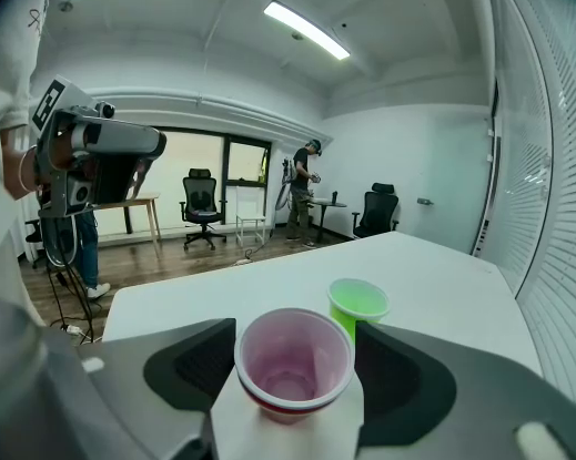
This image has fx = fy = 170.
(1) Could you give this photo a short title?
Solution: Gripper holding a cup in an office
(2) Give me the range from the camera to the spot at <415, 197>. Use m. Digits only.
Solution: 2.20
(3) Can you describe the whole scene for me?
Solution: A gripper with dark pads holds a pinkish cup above a white table, with a bright green cup just behind it. Beyond the table is a white-walled room with a wooden-looking floor, black office chairs and a person in a cap standing by a small dark table. Another gripper-like device with a camera and cables is on the left, close to someone who is only partly visible.
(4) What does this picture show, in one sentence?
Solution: It shows a wide-angle view of a gripper holding a light pink cup at a white table in a bright office, with a person standing in the background.
